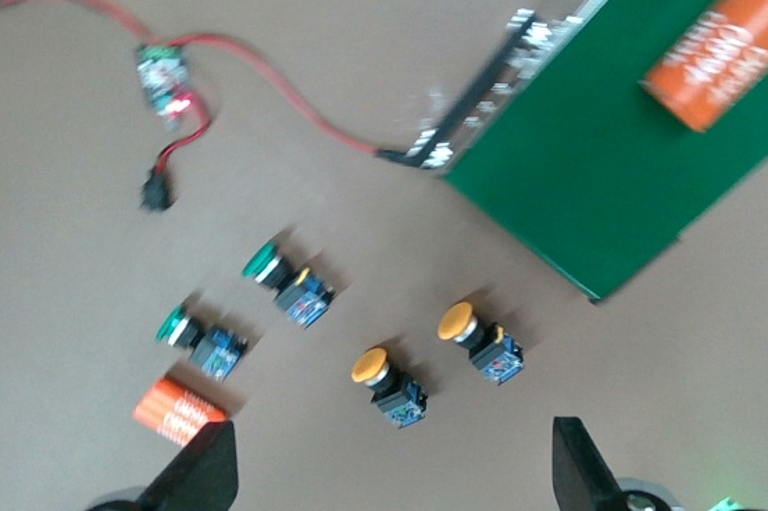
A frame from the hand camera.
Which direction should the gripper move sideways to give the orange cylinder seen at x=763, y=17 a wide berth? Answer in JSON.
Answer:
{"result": "left"}
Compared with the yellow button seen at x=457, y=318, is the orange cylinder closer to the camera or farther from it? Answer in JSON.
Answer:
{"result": "closer"}
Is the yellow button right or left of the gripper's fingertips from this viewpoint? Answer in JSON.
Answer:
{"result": "right"}
